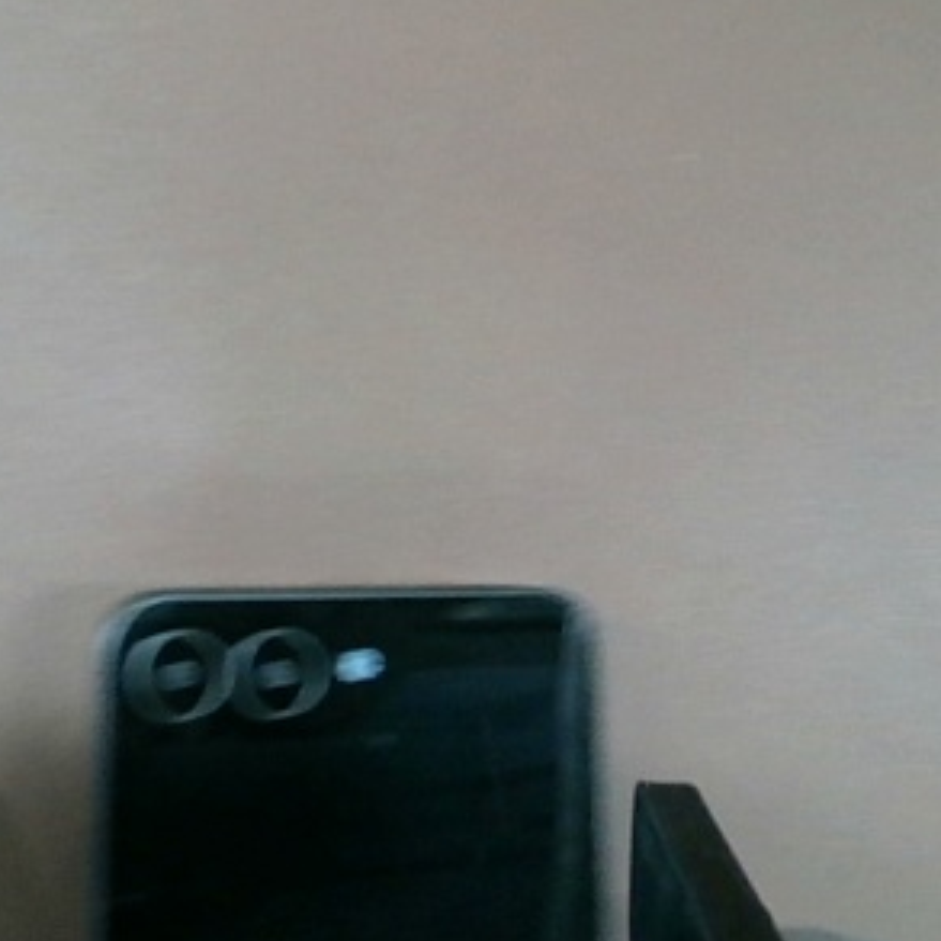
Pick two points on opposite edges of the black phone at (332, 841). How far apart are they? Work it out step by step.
True span ≈ 6.8 cm
Edge pixels: (101, 841), (592, 841)
Span in pixels = 592 - 101 = 491 px
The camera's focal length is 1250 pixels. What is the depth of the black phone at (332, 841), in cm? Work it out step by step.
Distance = focal length · true span / span in pixels = 1250 · 6.8 / 491 = 17.3 cm
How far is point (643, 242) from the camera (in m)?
0.21
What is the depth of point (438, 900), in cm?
16.5
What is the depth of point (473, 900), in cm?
16.6
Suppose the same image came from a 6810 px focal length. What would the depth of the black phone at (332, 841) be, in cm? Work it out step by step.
Distance = focal length · true span / span in pixels = 6810 · 6.8 / 491 = 94.3 cm
